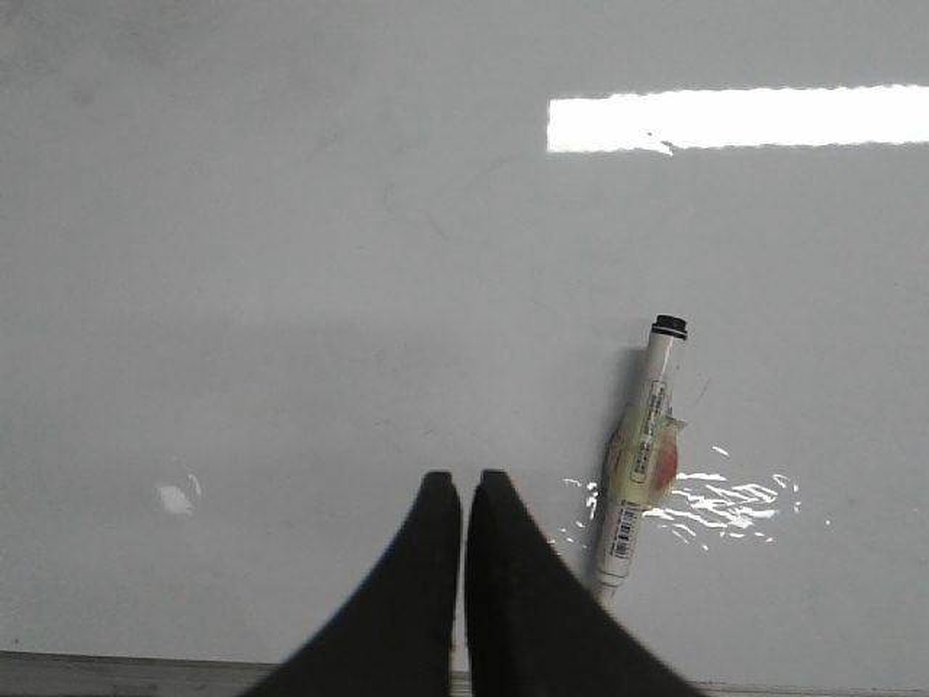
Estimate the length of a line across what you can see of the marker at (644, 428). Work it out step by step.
Real size ≈ 11.0 cm
Edges: (627, 574), (658, 316)
Size in pixels = sqrt((658 - 627)^2 + (574 - 316)^2) = 260 px
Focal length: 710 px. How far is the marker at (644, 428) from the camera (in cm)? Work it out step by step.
Distance from the camera = focal length * real size / size in pixels = 710 * 11.0 / 260 = 30.0 cm
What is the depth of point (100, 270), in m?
0.348
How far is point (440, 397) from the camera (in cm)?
33.5
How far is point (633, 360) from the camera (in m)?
0.334
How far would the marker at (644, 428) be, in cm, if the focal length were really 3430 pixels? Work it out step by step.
Distance from the camera = focal length * real size / size in pixels = 3430 * 11.0 / 260 = 145.1 cm
